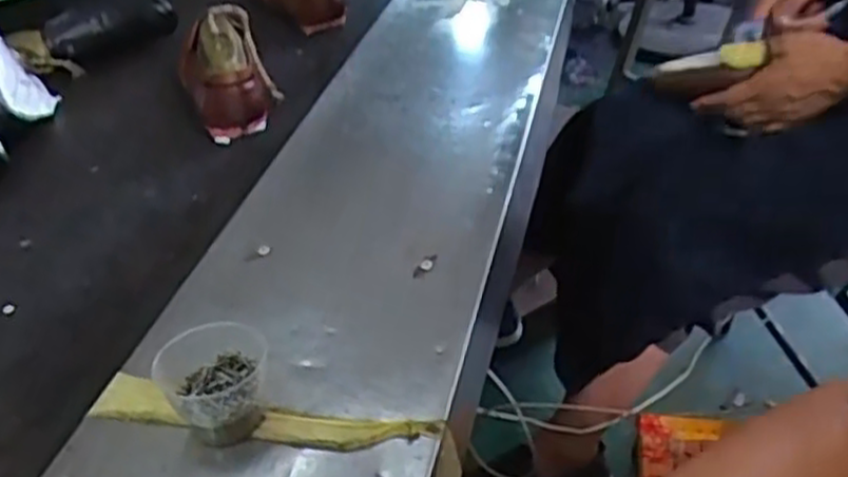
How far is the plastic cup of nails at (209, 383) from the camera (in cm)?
50.2
